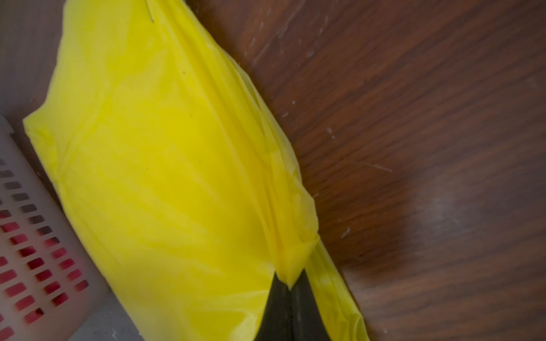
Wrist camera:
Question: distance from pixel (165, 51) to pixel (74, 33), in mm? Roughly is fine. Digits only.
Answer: 64

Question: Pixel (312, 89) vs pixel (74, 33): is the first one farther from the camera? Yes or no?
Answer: No.

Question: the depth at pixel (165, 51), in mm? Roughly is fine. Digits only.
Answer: 87

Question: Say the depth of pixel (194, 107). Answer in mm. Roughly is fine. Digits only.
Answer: 90

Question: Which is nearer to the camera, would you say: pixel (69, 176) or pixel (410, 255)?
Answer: pixel (410, 255)

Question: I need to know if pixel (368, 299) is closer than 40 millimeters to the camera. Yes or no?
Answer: No.

